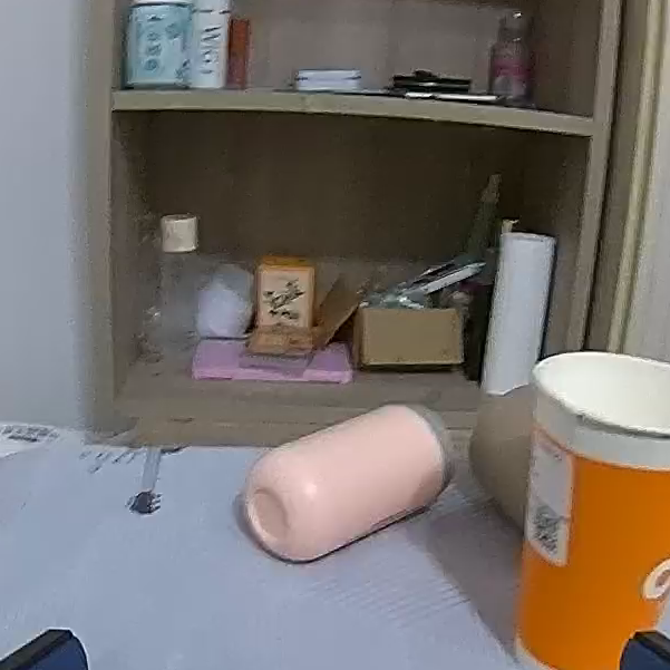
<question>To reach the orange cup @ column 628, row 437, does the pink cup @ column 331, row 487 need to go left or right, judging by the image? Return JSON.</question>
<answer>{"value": "right"}</answer>
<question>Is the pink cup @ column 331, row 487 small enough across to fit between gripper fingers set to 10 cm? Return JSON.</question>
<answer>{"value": true}</answer>
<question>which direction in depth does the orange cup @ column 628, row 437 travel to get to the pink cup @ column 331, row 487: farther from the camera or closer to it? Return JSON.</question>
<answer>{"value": "farther"}</answer>
